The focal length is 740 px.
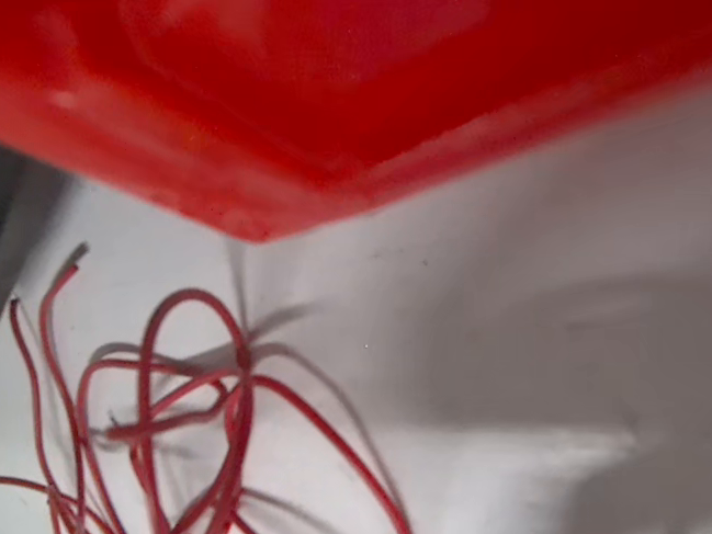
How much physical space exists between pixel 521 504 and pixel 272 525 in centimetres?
6.0

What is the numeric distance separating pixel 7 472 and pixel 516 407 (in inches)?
7.72

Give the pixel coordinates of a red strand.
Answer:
(183,515)

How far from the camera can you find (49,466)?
20.7 centimetres

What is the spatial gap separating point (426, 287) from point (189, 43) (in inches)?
2.38

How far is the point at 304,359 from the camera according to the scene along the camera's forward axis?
0.396 ft

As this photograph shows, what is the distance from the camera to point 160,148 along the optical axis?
0.05 meters

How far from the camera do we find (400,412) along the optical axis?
11.1cm

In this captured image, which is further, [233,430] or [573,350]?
[233,430]

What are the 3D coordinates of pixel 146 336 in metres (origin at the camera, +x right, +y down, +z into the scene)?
(-0.042, 0.013, 0.147)

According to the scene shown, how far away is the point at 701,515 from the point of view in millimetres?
87

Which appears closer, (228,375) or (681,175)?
(681,175)

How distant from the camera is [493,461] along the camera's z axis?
0.340 feet

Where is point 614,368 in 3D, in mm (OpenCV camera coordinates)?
(30, 11, 87)

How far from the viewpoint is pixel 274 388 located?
0.417ft

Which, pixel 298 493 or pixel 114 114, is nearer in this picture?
pixel 114 114

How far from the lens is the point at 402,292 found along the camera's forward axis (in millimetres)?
103
